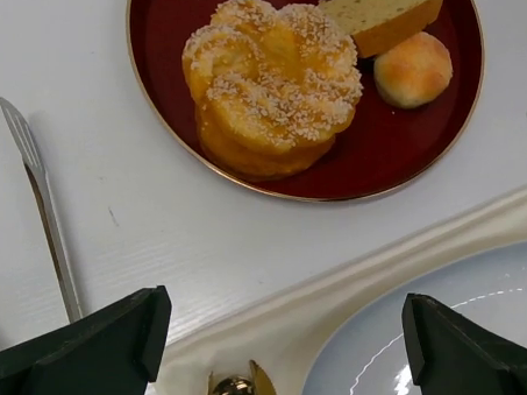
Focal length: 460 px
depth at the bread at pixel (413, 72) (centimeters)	37
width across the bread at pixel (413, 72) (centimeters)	7
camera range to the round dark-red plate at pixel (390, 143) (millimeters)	390
